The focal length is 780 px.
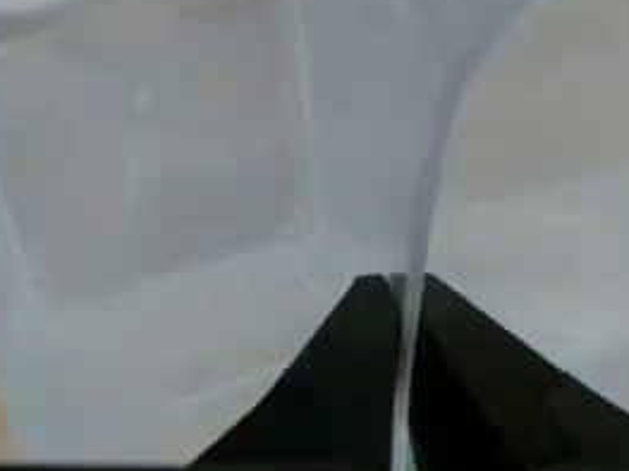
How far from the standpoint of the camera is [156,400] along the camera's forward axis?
361mm

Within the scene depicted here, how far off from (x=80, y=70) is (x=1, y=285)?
9.0cm

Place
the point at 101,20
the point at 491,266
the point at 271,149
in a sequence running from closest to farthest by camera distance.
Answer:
the point at 101,20 < the point at 271,149 < the point at 491,266

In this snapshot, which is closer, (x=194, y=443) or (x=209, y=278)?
(x=209, y=278)

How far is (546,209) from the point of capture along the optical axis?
417 millimetres

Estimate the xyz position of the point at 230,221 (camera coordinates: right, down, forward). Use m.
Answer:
(-0.036, -0.007, 0.331)

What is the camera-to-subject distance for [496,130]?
37.2cm

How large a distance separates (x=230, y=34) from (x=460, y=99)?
0.117 meters

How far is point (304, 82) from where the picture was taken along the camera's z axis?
0.313 m

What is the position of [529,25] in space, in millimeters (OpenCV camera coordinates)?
(99, -97, 350)

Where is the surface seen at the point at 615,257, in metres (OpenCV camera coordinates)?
(0.180, 0.012, 0.464)

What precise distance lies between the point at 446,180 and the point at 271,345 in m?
0.115

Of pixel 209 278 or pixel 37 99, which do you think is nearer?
pixel 37 99

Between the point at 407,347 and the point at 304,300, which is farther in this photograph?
the point at 304,300

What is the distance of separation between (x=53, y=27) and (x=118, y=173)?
62 mm

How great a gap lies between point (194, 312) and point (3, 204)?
98 mm

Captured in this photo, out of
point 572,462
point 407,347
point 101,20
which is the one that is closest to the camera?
point 572,462

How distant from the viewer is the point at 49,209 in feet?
0.960

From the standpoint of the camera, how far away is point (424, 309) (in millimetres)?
95

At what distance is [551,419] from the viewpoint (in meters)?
0.066

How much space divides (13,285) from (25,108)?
7.3 cm

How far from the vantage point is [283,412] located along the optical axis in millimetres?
68

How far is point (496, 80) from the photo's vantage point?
356 mm
